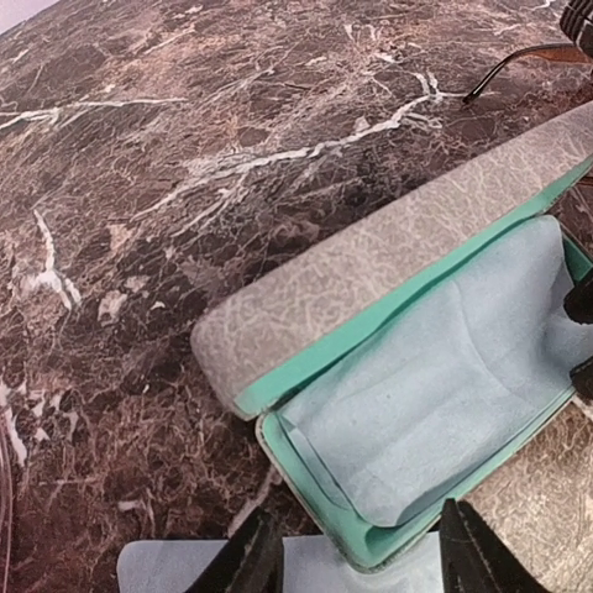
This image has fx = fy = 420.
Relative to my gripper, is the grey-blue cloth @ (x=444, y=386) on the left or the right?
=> right
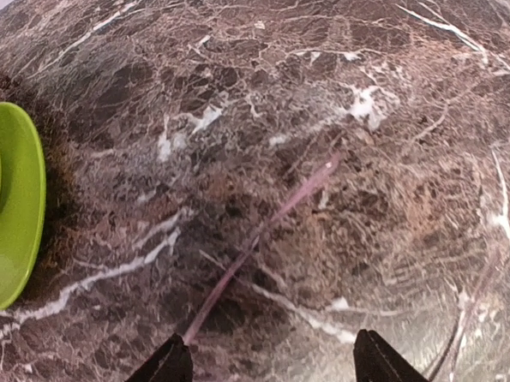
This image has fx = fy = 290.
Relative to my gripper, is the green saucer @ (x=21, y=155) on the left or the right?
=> left
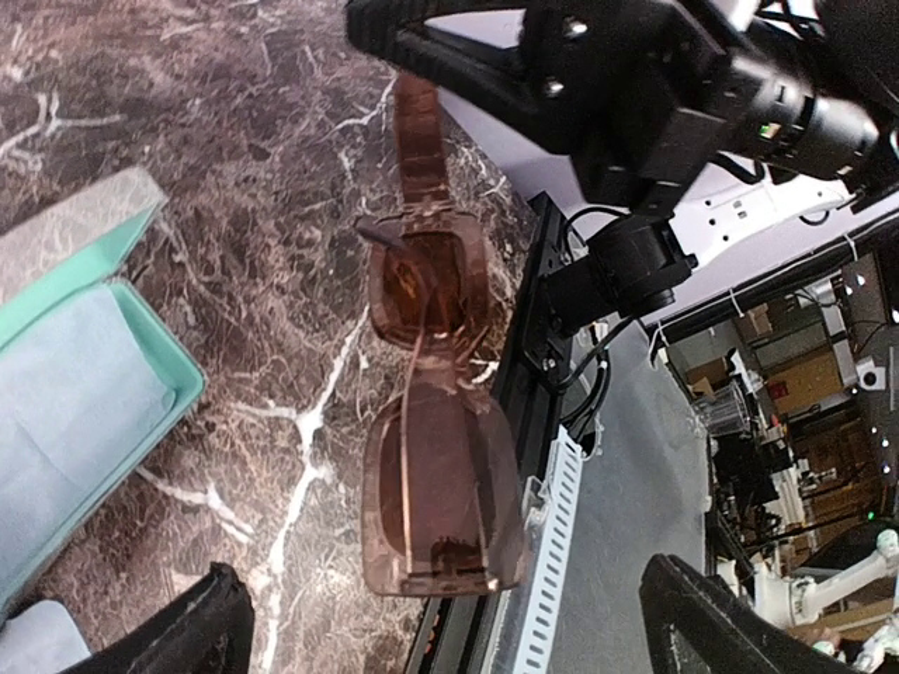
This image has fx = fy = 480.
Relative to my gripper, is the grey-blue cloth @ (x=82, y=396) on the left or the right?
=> left
